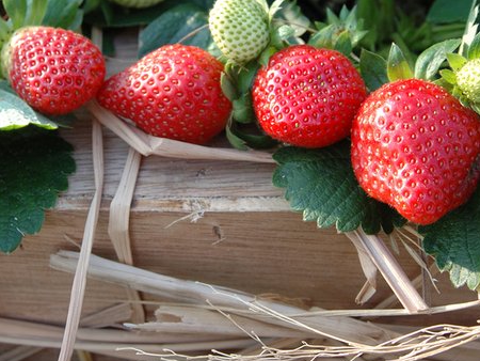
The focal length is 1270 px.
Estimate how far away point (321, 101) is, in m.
0.361
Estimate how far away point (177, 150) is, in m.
0.392
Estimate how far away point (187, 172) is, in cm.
39.9
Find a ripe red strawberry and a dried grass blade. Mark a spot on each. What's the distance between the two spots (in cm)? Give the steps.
Ripe red strawberry: pixel (417, 150), depth ≈ 34.3 cm
Dried grass blade: pixel (123, 224), depth ≈ 39.5 cm
Gap across the image ≈ 8.5 cm
Depth gap = 39.5 − 34.3 = 5.2 cm
Total distance = √(gap across the image² + depth gap²) = √(8.5² + 5.2²) = 10.0 cm
